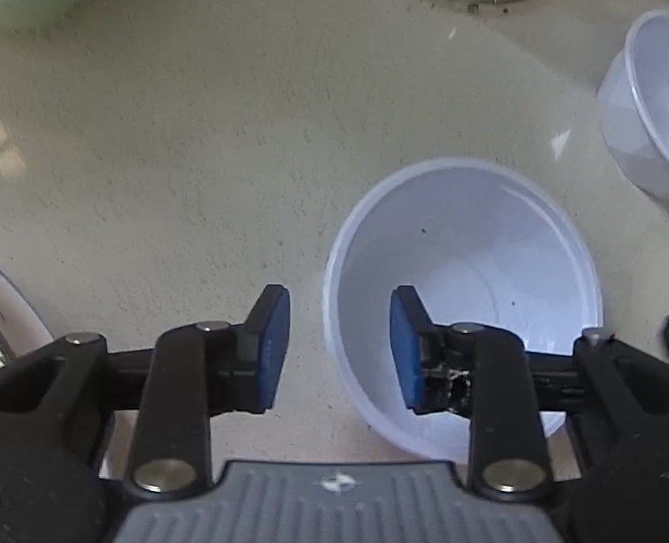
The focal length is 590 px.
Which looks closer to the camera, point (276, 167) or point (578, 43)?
point (276, 167)

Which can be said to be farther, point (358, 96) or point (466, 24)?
point (466, 24)

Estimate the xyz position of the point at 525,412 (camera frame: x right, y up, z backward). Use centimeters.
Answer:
(2.6, -2.0, -7.9)

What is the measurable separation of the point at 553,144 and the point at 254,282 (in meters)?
0.181

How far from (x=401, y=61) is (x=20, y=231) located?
0.204 metres

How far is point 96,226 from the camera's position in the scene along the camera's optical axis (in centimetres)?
23.6

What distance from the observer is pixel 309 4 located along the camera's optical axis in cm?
28.4

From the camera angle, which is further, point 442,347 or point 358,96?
point 358,96

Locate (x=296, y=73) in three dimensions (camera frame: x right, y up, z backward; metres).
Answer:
(-0.019, 0.095, -0.274)

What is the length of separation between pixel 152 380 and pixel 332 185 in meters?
0.192

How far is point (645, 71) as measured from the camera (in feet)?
1.063

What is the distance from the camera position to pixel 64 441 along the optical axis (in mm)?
69

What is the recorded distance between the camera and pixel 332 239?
0.863 feet

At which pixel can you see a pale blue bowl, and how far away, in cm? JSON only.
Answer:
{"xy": [461, 252], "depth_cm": 22.4}

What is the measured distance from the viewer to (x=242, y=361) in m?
0.105

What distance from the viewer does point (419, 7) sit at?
30.1 centimetres

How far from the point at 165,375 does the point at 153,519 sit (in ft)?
0.110

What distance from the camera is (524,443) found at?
0.234ft
